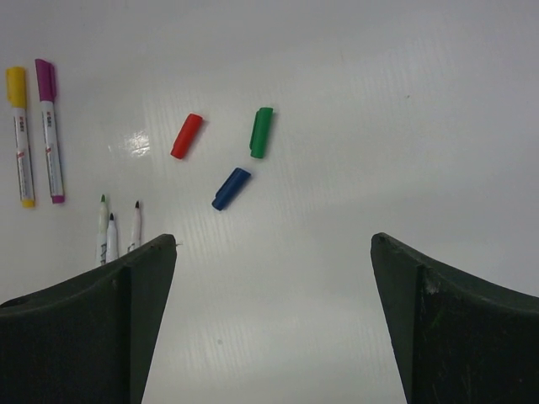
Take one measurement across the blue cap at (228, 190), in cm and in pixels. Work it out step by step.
True span ~ 4.1 cm
Endpoints: (215, 208), (244, 170)
Span in pixels = sqrt((244 - 215)**2 + (208 - 170)**2) = 48 px
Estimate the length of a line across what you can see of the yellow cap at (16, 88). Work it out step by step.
True span ~ 3.9 cm
Endpoints: (15, 66), (17, 107)
Span in pixels = sqrt((17 - 15)**2 + (107 - 66)**2) = 41 px
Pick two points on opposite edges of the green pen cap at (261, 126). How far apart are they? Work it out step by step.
True span ~ 4.2 cm
Endpoints: (255, 158), (265, 107)
Span in pixels = sqrt((265 - 255)**2 + (158 - 107)**2) = 52 px
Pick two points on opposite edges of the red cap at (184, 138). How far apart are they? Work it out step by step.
True span ~ 4.0 cm
Endpoints: (175, 156), (197, 115)
Span in pixels = sqrt((197 - 175)**2 + (156 - 115)**2) = 47 px
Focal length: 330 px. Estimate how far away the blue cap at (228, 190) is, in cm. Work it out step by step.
Depth = focal length * true span / span in pixels = 330 * 4.1 / 48 = 28.2 cm
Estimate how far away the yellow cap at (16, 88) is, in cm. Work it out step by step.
Depth = focal length * true span / span in pixels = 330 * 3.9 / 41 = 31.4 cm
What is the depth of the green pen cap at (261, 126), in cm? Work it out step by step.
Depth = focal length * true span / span in pixels = 330 * 4.2 / 52 = 26.7 cm
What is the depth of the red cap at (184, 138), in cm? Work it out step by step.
Depth = focal length * true span / span in pixels = 330 * 4.0 / 47 = 28.1 cm
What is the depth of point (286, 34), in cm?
27.4
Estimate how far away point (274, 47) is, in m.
0.277
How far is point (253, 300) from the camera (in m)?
0.283
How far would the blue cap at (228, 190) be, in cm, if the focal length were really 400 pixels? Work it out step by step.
Depth = focal length * true span / span in pixels = 400 * 4.1 / 48 = 34.2 cm
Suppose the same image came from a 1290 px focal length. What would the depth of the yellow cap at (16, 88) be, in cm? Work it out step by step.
Depth = focal length * true span / span in pixels = 1290 * 3.9 / 41 = 122.7 cm
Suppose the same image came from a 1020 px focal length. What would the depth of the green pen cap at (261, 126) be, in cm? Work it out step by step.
Depth = focal length * true span / span in pixels = 1020 * 4.2 / 52 = 82.4 cm
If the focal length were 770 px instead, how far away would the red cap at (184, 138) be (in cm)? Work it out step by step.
Depth = focal length * true span / span in pixels = 770 * 4.0 / 47 = 65.5 cm
